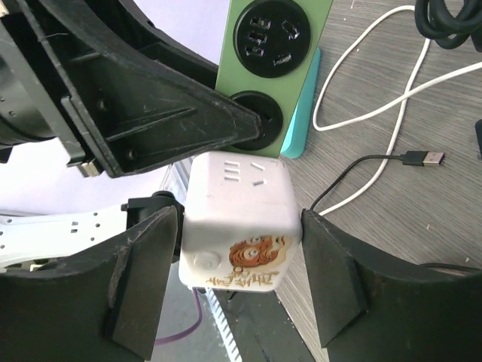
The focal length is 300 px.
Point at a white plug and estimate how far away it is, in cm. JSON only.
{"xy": [243, 231], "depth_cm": 13.5}
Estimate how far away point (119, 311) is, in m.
0.08
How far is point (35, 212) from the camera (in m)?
0.65
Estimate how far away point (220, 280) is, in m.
0.16
